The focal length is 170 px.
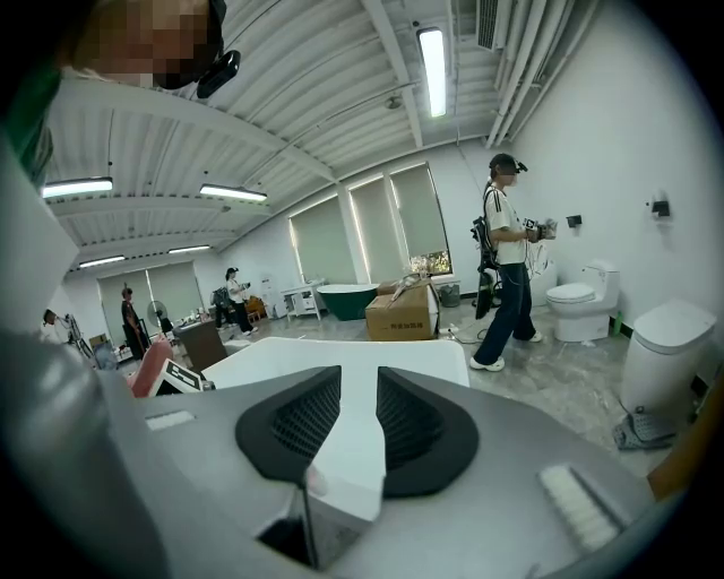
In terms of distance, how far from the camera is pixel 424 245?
290.2 cm

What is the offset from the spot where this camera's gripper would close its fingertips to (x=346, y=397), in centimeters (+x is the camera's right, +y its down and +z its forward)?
(-6.1, 63.8, 79.3)

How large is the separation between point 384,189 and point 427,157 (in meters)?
0.970

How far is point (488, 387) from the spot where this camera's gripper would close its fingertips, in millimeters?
1393

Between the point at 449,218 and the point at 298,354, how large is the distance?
2.919 metres

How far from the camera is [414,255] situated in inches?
118.46

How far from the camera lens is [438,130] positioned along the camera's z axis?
204.0 cm

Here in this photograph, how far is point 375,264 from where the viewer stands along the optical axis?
3.329 m

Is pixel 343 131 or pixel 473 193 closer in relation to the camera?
pixel 343 131

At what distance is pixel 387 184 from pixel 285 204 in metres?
2.250

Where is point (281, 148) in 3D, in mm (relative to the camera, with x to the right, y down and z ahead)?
(-1000, -1724, 1785)

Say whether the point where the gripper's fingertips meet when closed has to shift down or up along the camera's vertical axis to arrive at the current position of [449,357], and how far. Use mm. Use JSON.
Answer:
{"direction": "down", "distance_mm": 282}

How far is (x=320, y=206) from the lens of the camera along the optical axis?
3516 millimetres

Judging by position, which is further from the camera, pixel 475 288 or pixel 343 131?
pixel 475 288

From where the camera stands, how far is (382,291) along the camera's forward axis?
253.1 centimetres

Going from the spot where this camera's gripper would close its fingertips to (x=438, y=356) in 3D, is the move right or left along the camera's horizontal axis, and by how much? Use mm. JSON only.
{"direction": "right", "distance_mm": 368}

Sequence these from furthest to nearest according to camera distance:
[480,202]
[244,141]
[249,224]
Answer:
1. [249,224]
2. [480,202]
3. [244,141]

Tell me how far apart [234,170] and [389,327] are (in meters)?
3.133

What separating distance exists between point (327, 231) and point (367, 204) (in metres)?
1.020

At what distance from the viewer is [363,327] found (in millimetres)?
2576

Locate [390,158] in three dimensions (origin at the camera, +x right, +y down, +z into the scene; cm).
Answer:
(56.1, -209.6, 254.2)

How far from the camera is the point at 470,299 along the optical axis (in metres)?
2.580

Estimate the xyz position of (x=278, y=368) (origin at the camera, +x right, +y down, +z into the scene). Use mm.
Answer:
(-660, 725, 1263)

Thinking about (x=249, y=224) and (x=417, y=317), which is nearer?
(x=417, y=317)

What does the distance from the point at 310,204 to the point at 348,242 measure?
131.4cm

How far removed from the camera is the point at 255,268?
181.06 inches

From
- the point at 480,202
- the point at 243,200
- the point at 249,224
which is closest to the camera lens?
the point at 480,202
